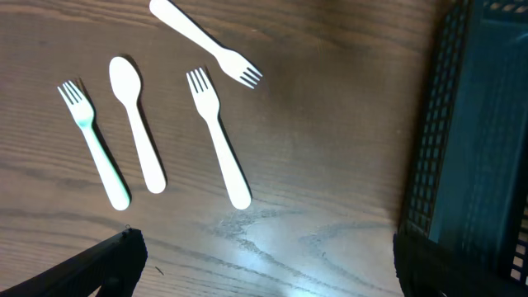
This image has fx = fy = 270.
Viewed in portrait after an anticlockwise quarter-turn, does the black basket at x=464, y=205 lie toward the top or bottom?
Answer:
top
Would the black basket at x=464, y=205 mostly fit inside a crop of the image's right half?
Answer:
yes
